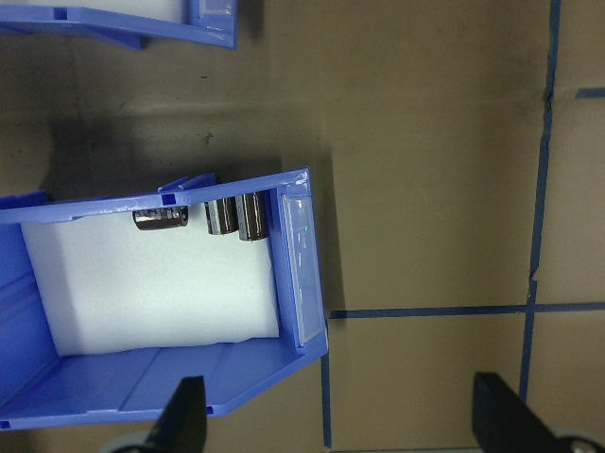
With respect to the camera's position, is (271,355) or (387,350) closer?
(271,355)

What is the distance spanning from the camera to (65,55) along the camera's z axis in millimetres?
447

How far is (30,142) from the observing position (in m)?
0.470

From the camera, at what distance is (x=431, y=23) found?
1.416 feet

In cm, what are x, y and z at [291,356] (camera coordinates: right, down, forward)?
(-1.5, 13.1, 44.0)

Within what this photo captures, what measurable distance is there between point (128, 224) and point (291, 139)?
0.634 ft

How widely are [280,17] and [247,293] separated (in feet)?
0.941

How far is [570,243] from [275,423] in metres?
0.405

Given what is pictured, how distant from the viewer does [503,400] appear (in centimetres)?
12.5

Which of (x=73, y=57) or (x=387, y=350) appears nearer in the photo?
(x=73, y=57)

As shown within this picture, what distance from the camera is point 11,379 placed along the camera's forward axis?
420mm

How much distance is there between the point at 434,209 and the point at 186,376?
1.019 ft

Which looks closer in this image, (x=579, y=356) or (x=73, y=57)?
(x=73, y=57)

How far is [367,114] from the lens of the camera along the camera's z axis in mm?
454

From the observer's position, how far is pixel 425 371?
0.523 meters

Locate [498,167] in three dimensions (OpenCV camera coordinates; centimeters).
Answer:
(20.4, -6.2, 46.3)

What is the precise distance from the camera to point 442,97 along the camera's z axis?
448 millimetres

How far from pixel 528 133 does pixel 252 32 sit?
0.302 metres

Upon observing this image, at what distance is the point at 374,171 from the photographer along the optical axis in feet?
1.534

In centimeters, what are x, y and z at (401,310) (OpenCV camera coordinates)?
(11.0, 9.9, 50.5)

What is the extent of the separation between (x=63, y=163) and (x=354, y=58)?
1.084 feet
